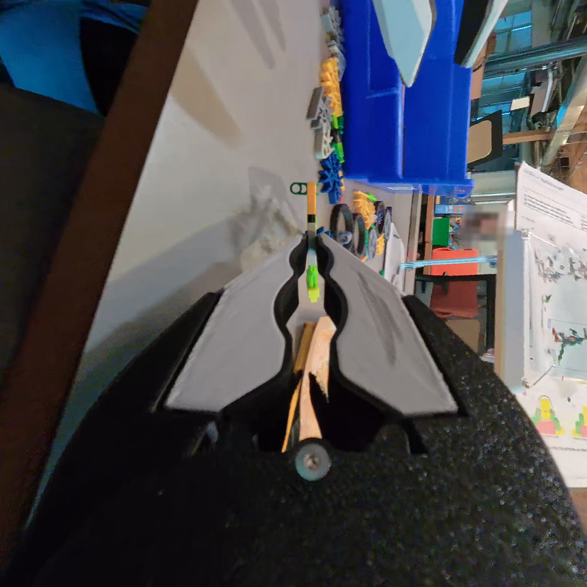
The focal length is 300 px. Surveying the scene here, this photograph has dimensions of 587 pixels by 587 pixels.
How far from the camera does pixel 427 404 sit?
6.5 cm

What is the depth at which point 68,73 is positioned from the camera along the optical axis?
469 mm

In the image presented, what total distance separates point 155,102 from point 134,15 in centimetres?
54.4

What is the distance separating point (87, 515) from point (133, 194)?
8.1cm

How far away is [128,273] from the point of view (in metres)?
0.098

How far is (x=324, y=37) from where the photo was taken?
0.656 feet

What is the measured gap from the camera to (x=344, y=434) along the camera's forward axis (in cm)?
18.9

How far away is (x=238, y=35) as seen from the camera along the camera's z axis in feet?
0.418

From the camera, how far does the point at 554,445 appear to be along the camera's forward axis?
0.374 m

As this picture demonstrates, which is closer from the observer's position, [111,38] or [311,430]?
[311,430]

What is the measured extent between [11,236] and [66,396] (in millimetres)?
74

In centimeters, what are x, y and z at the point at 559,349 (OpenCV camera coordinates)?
(36.7, 7.6, 39.2)

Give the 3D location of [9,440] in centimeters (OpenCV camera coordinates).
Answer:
(-7.7, 3.9, 9.2)

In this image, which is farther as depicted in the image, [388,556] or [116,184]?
[116,184]

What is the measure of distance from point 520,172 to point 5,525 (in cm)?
57.6

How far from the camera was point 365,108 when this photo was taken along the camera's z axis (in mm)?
214

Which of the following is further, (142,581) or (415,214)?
(415,214)
